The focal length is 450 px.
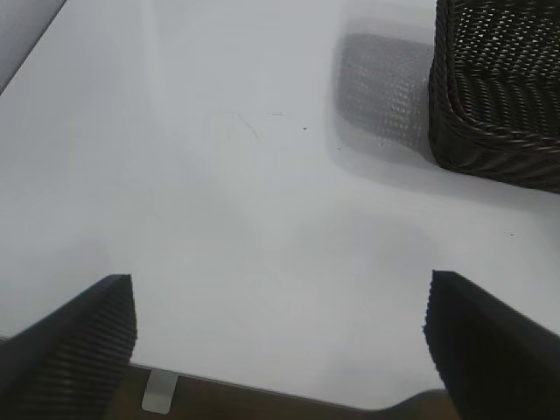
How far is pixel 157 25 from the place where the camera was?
0.509 metres

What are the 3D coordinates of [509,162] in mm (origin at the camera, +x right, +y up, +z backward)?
(197, 32, -401)

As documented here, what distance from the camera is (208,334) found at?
35.1 centimetres

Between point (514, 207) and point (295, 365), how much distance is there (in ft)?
0.838

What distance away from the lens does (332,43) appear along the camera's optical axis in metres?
0.521

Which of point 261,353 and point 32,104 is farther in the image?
point 32,104

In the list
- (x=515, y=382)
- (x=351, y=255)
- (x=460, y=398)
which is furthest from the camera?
(x=351, y=255)

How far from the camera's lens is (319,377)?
0.343 meters

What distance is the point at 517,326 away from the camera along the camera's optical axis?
90 millimetres

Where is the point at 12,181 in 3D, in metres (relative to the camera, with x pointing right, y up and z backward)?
(-0.240, 0.015, -0.401)

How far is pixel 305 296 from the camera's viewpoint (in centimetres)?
37.3

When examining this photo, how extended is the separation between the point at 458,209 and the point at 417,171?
52 millimetres

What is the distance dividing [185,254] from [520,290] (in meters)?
0.288

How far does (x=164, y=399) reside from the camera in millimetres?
317

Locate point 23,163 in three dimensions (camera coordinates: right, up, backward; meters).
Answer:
(-0.236, 0.032, -0.410)

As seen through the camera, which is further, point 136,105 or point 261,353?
point 136,105

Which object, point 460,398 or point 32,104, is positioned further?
point 32,104

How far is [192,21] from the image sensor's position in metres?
0.517

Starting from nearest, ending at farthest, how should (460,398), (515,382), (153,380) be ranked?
(515,382) < (460,398) < (153,380)

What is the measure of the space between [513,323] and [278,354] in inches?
10.96

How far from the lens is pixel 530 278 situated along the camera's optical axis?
398 mm

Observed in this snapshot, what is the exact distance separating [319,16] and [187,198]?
0.285 metres

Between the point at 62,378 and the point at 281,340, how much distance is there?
28.1cm
